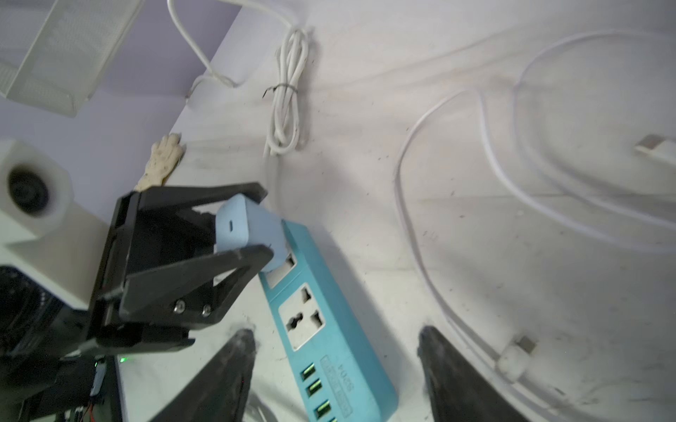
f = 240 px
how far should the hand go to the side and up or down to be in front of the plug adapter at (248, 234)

Shift it 5.8cm to the left and 0.3cm up.

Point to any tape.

I can't spot any tape.

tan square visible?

no

